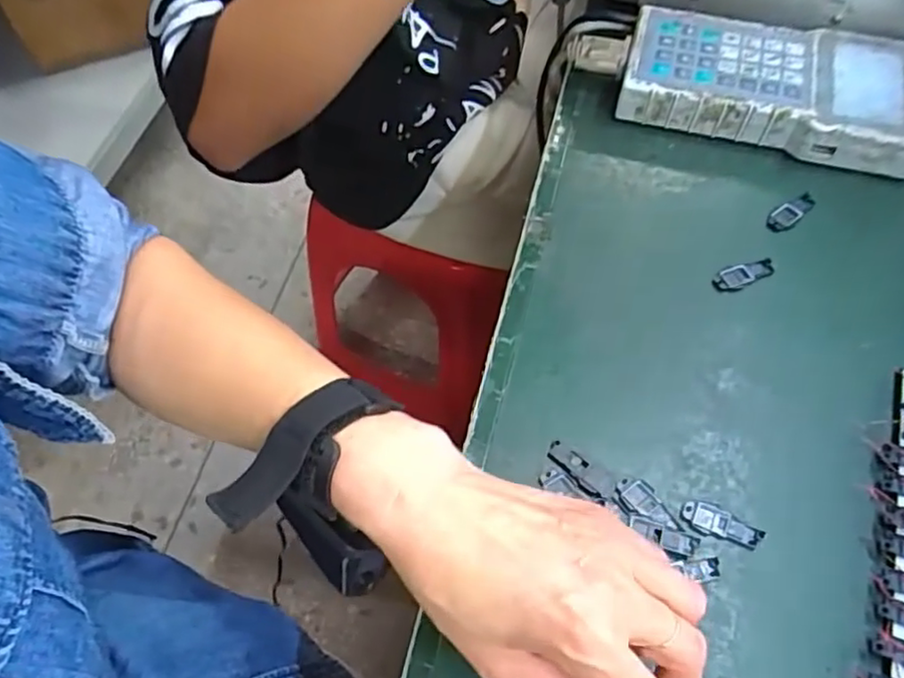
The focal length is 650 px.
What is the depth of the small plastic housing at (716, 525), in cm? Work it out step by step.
Edges: (681, 507), (757, 545)
Real size ≈ 4.3 cm
Apparent size = √((757 − 681)² + (545 − 507)²) = 85 px
Depth = focal length × real size / apparent size = 650 × 4.3 / 85 = 32.9 cm
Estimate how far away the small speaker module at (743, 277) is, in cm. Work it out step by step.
Edges: (712, 286), (773, 266)
Real size ≈ 4.0 cm
Apparent size = √((773 − 712)² + (286 − 266)²) = 64 px
Depth = focal length × real size / apparent size = 650 × 4.0 / 64 = 40.6 cm
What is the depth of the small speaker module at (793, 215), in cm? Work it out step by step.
Edges: (766, 226), (815, 201)
Real size ≈ 3.6 cm
Apparent size = √((815 − 766)² + (226 − 201)²) = 55 px
Depth = focal length × real size / apparent size = 650 × 3.6 / 55 = 42.5 cm
